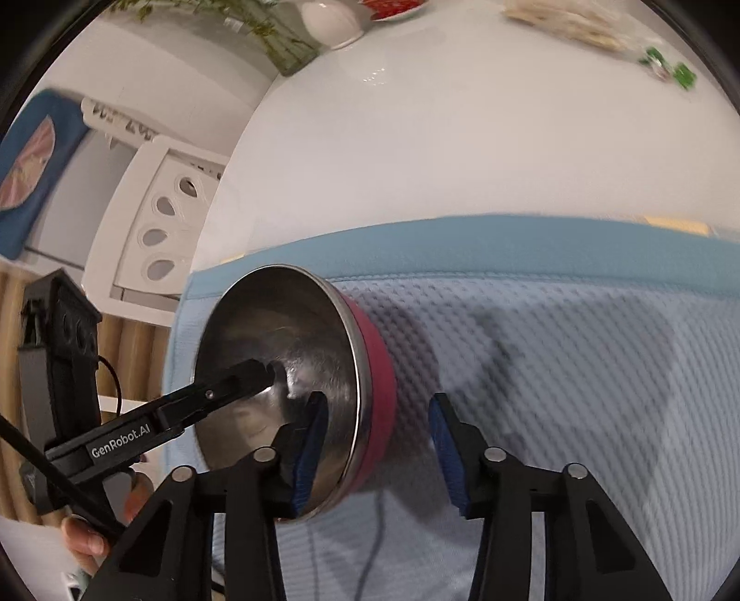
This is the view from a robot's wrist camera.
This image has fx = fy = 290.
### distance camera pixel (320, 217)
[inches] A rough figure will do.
about 9in

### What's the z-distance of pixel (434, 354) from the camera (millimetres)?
about 143mm

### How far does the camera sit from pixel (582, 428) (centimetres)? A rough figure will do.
about 10cm

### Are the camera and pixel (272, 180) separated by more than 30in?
no

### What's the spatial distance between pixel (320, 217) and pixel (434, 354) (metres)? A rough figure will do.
about 0.15m

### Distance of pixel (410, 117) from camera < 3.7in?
no

